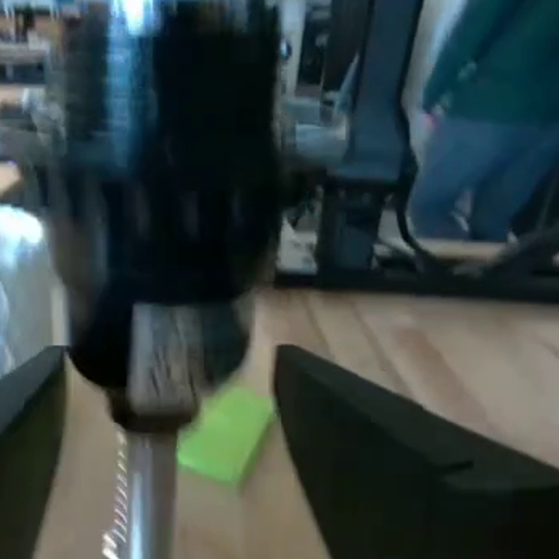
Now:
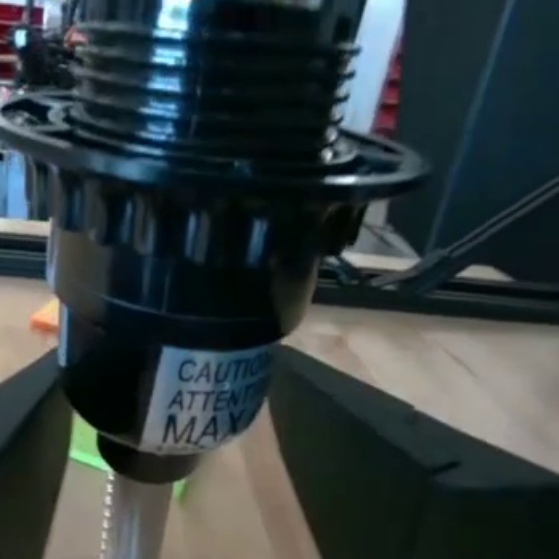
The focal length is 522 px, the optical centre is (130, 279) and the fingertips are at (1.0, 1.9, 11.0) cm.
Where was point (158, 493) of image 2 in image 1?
[167, 455]
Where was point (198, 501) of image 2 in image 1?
[256, 491]
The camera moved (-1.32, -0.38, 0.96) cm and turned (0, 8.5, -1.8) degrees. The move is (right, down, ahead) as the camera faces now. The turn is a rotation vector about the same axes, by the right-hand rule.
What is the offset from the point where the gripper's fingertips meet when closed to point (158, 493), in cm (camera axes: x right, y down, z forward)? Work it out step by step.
Same point in image 1: (167, 455)
Lens distortion: small
Corrected for the turn = (167, 455) rotated by (0, -8.5, 1.8) degrees = (84, 455)
Shift in x = 84 - 158 = -74 px
Pixels from centre = 84 - 130 = -46 px
Depth = (focal length * move right - pixels from centre * move ahead) / shift = (522 * (-1.32) - (-46) * 0.96) / (-74) = (-689.04 - (-44.16)) / (-74) = -644.88 / (-74) = 8.7 cm
Right of the camera = (x - centre x) * depth / focal length = (158 - 130) * 8.7 / 522 = 0.5 cm
Down from the camera = (y - centre y) * depth / focal length = (493 - 279) * 8.7 / 522 = 3.6 cm
From the fingertips = (right, down, depth) - fingertips = (0.5, 3.6, 8.7) - (1.0, 1.9, 11.0) = (-0.5, 1.7, -2.3) cm
Would the fingertips close on that exact spot? maybe
